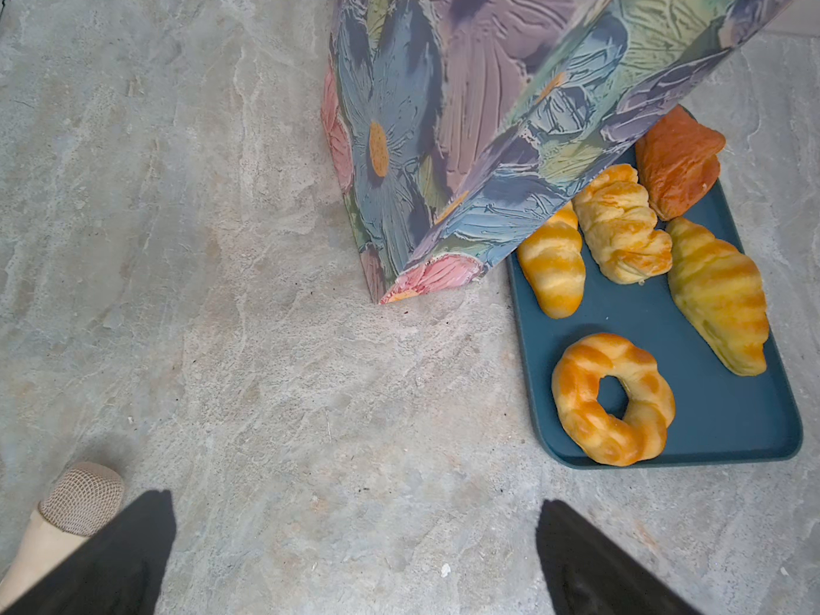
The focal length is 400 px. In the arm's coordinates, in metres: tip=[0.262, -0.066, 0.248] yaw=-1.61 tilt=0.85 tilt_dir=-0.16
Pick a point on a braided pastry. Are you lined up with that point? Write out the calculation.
Braided pastry: at (618, 441)
Spot straight below the gripper: (312, 468)
Error right in the picture ≈ 0.252 m
Error up in the picture ≈ 0.017 m
Picture right, in the arm's axes = (cos(yaw), sin(yaw)) = (cos(-1.61), sin(-1.61)) = (-0.039, -0.999)
Picture up, in the arm's axes = (-sin(yaw), cos(yaw)) = (0.999, -0.039)
Move = error right × picture right + error up × picture up = 0.252 × (-0.039, -0.999) + 0.017 × (0.999, -0.039) = (0.007, -0.252) m
New position = tip + move = (0.262, -0.066) + (0.007, -0.252) = (0.269, -0.318) m
Distance to move = √(0.007² + (-0.252)²) = 0.252 m
Lined up (within 0.02 m)? 0.252 ≥ 0.02, so no
